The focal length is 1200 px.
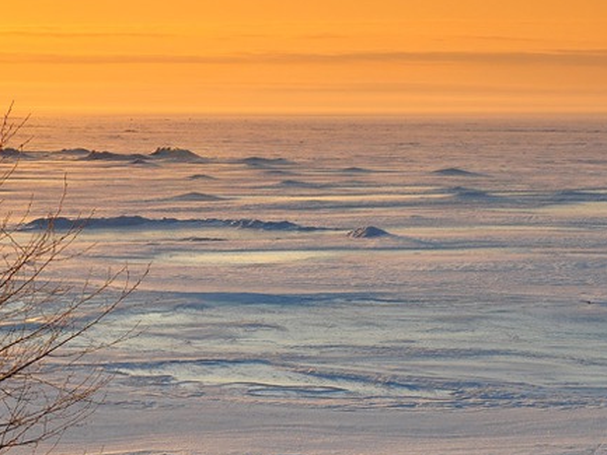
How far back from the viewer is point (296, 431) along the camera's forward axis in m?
12.1

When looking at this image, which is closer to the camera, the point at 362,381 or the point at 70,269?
the point at 362,381

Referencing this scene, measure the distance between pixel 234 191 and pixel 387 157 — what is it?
88.1 feet

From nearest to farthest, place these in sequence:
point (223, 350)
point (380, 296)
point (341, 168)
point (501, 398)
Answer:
point (501, 398) → point (223, 350) → point (380, 296) → point (341, 168)

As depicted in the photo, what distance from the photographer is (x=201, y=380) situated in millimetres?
14597

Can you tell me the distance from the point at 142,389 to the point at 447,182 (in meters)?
37.0

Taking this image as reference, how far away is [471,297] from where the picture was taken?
2075 cm

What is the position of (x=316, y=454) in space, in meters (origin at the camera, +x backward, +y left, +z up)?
(-11.03, -0.12, -2.07)

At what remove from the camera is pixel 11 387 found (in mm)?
13346

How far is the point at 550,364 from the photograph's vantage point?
599 inches

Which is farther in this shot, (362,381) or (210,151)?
(210,151)

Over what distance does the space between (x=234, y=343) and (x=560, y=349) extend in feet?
14.8

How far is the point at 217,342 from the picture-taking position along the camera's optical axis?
55.8ft

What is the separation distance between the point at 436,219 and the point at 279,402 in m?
22.1

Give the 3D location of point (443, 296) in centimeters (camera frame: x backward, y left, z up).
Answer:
(-2099, -245, -121)

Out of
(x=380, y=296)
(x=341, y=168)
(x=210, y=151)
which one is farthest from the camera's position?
(x=210, y=151)

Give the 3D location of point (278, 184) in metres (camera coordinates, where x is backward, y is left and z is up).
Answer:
(-50.52, 1.03, 1.81)

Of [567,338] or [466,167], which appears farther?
[466,167]

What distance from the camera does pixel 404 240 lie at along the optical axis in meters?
29.6

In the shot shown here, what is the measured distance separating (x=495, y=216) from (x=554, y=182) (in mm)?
14856

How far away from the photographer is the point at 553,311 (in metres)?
19.3

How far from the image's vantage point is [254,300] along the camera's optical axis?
2089 cm

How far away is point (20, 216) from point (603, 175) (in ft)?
90.4
